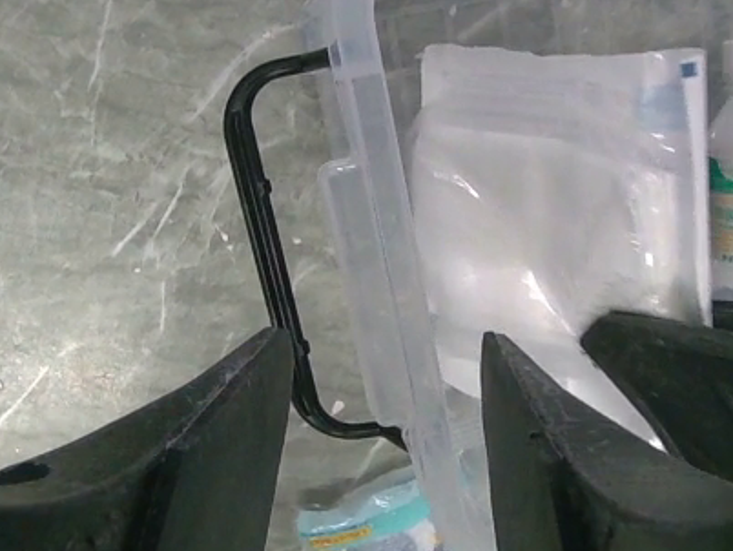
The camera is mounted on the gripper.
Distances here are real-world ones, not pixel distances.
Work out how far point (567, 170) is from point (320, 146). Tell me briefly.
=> Approximately 112 millimetres.
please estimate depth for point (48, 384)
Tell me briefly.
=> 270 millimetres from the camera.
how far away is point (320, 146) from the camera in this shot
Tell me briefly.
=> Its depth is about 268 millimetres.
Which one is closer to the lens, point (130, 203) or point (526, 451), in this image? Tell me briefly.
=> Point (526, 451) is closest.
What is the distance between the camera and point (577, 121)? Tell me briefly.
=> I'd estimate 178 millimetres.
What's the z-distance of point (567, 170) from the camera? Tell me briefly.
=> Estimated at 182 millimetres.
